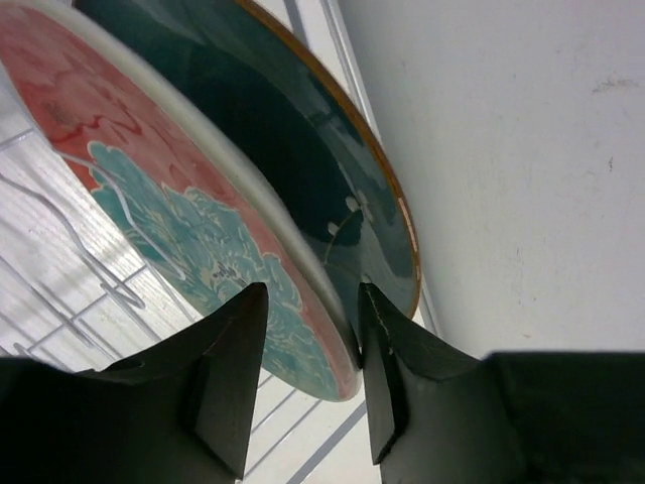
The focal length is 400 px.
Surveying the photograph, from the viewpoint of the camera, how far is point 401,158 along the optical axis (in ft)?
1.536

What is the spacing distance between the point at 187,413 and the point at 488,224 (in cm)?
44.0

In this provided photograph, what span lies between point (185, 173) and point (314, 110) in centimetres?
7.6

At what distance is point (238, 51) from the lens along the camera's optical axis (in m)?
0.109

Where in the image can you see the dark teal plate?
(302, 131)

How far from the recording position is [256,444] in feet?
1.513

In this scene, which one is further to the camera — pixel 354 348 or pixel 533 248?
pixel 533 248

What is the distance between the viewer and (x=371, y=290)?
13.0 centimetres

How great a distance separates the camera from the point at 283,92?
11.3 cm

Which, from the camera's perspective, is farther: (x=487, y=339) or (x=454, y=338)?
(x=454, y=338)

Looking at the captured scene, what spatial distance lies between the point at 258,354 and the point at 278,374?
127 millimetres

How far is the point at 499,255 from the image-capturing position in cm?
47.6

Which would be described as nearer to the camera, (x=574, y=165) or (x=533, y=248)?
(x=574, y=165)

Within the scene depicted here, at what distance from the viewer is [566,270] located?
1.362ft

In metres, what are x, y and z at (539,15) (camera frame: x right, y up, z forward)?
(0.145, 0.157, 0.264)

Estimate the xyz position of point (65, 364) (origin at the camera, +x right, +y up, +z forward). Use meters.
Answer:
(-0.194, -0.087, 0.290)

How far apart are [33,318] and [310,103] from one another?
0.264 metres

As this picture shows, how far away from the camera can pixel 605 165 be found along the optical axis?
1.001 feet
